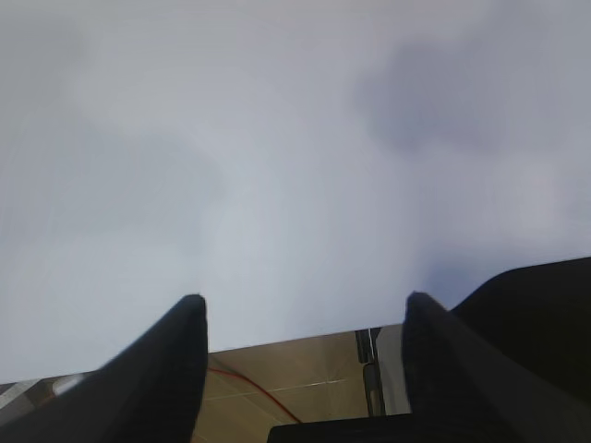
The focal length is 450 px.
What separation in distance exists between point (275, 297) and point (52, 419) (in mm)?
241

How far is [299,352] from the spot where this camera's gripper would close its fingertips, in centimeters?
111.2

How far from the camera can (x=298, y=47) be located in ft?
0.96

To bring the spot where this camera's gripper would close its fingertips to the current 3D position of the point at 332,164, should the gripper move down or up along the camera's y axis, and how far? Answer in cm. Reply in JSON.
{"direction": "up", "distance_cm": 5.9}

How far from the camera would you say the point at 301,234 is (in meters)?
0.30

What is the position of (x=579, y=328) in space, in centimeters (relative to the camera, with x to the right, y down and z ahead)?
(17.5, 7.5, 28.3)

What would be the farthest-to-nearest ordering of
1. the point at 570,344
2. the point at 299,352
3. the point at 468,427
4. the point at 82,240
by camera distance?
the point at 299,352 → the point at 82,240 → the point at 570,344 → the point at 468,427

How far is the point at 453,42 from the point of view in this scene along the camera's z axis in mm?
285

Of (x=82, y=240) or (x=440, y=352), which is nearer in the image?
(x=440, y=352)

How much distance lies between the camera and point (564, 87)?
28.2 cm

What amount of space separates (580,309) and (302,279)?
6.81 inches

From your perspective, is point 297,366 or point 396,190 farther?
point 297,366

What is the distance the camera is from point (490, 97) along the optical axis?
28.6 cm

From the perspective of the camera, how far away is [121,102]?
1.001 feet

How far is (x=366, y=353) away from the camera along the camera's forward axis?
1052 mm

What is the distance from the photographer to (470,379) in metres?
0.08

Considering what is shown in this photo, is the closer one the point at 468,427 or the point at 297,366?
the point at 468,427

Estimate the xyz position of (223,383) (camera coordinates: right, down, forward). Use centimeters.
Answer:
(-19.3, 46.9, 120.7)

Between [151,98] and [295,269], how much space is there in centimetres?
14.9

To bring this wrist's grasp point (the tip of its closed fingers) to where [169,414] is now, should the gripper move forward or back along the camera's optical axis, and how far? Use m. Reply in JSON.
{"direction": "back", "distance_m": 0.030}

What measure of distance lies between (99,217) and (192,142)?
82 millimetres

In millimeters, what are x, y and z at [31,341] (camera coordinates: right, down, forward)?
(-185, 95, 321)

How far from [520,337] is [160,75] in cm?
28.5

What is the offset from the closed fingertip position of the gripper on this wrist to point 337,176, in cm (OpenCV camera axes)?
(2.5, -5.1, 17.6)

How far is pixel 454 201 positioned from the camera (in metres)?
0.29

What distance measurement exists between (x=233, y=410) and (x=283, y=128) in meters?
1.10

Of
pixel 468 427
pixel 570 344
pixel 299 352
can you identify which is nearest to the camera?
pixel 468 427
